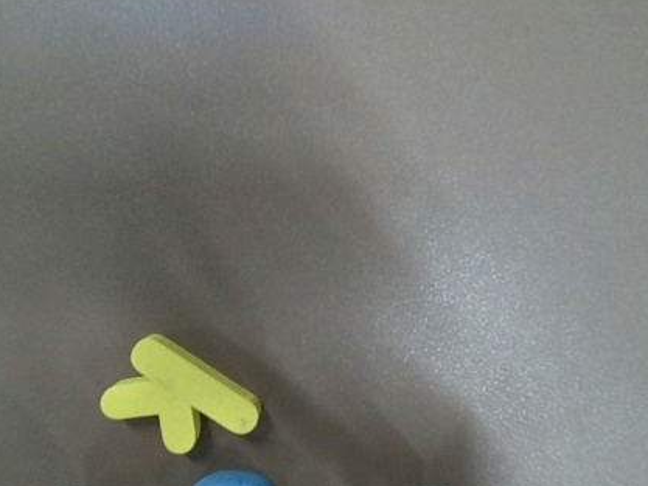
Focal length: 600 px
the depth at point (x=322, y=336)?
about 144 mm

From the yellow letter seen at (x=177, y=395), how far is point (x=448, y=25)?
about 105 mm

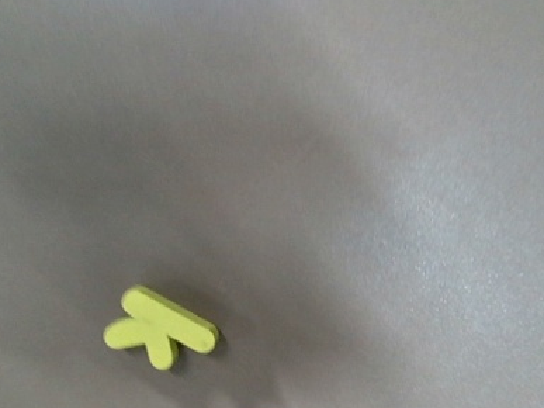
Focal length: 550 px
the depth at the yellow letter seen at (x=160, y=327)?
about 175 mm

From point (x=82, y=172), how far is the yellow letter seen at (x=160, y=327)?
about 57 mm

